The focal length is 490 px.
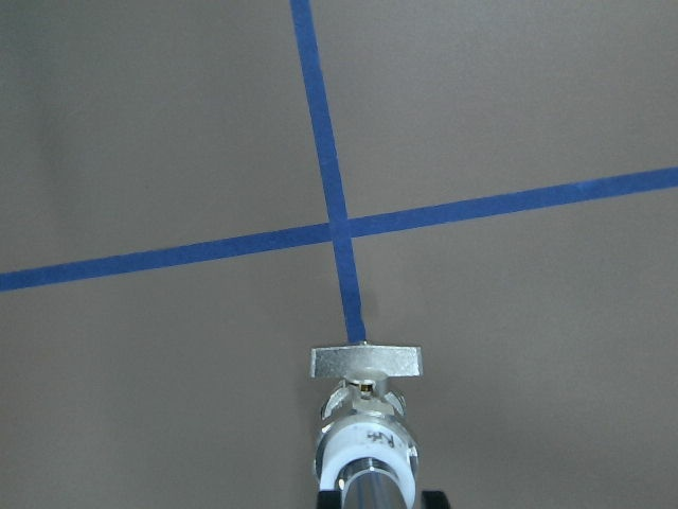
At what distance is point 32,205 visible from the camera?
0.262 metres

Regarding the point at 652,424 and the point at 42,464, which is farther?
the point at 42,464

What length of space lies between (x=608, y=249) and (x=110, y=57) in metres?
0.275

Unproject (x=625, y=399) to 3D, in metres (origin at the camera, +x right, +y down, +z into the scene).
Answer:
(0.149, 0.076, 0.253)

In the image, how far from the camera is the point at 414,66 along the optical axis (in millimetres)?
246

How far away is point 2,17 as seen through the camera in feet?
0.839

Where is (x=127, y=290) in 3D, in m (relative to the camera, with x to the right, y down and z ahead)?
(-0.114, 0.020, 0.263)

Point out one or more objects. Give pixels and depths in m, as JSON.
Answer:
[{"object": "chrome pipe", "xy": [364, 491], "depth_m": 0.155}, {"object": "PPR valve", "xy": [364, 419], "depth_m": 0.184}]

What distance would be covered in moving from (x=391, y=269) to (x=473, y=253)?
0.140 feet

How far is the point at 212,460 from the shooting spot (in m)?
0.268

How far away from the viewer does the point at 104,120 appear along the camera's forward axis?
257 millimetres

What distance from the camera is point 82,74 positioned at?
10.07 inches

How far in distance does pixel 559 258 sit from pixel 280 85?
0.552 feet

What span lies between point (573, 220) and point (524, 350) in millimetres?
71

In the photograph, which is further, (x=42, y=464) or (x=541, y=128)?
(x=42, y=464)

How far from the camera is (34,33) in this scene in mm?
256

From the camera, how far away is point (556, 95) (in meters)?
0.244
